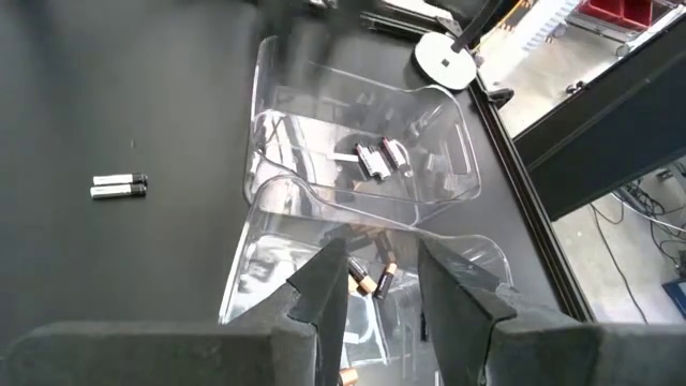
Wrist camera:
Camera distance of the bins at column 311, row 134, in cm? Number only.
46.2
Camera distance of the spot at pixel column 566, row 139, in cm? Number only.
128.3
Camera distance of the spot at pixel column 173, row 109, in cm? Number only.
40.6
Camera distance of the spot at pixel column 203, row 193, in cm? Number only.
37.1
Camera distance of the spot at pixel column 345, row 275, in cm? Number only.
9.1
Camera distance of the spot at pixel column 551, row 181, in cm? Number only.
142.0
